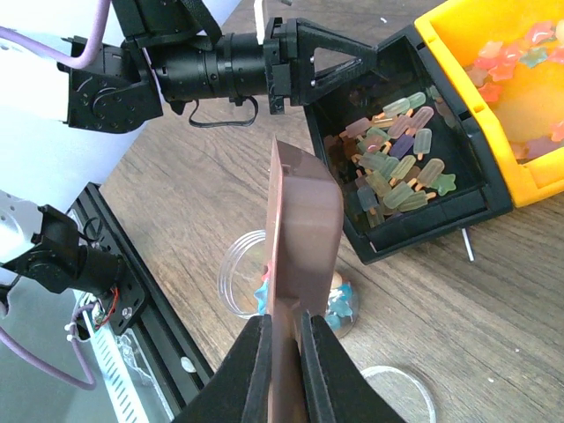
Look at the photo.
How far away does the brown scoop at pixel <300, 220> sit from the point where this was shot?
11.1 centimetres
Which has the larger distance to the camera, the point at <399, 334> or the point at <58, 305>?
the point at <58, 305>
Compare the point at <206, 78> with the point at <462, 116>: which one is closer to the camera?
the point at <462, 116>
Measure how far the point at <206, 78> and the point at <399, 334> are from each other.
27.7 centimetres
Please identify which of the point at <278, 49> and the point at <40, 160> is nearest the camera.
the point at <278, 49>
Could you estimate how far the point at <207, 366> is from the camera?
37.5 centimetres
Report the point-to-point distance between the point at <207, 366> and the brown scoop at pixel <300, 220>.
32.3 centimetres
